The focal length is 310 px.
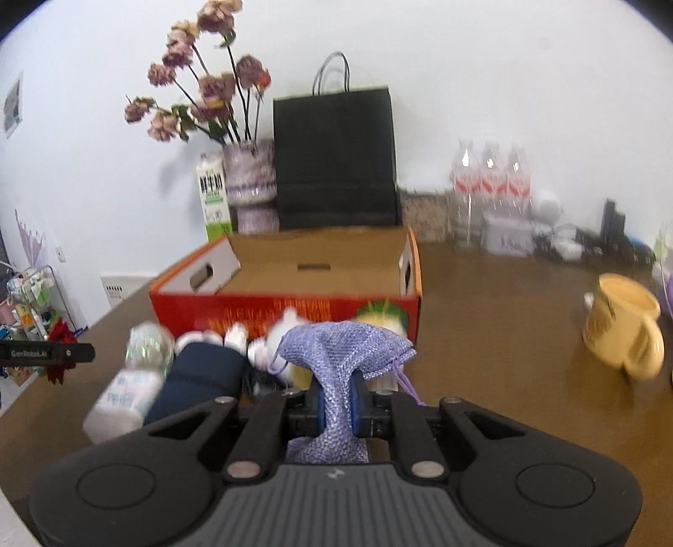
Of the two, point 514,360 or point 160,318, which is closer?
point 514,360

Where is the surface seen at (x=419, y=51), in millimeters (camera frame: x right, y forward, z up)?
(183, 513, 564)

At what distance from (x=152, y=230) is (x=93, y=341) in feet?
2.21

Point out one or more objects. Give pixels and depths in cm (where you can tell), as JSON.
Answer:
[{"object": "open red cardboard box", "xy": [295, 312], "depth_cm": 31.9}, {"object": "dark navy pouch", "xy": [202, 379], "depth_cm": 26.0}, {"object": "yellow mug", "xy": [623, 328]}, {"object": "white bottle", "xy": [122, 400], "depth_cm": 22.0}, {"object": "milk carton", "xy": [215, 198], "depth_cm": 71.0}, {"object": "lilac mesh drawstring pouch", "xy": [345, 349]}]

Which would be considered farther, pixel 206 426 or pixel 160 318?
pixel 160 318

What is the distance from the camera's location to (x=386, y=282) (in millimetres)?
480

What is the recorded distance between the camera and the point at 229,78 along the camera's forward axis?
0.47 m

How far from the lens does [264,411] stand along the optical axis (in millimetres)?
84

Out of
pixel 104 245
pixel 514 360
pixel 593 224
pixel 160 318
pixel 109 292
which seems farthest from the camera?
pixel 109 292

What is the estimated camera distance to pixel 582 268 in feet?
1.63

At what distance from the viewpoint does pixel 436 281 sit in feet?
1.57

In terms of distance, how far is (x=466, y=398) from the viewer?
0.27 meters

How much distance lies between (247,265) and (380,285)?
0.26m

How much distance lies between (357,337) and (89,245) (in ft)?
4.78

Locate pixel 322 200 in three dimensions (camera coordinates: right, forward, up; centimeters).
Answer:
(-3.3, 63.9, 22.1)

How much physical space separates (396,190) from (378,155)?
0.261ft

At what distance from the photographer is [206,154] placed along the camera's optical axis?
2.242 feet

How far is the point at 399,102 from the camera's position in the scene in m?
0.59
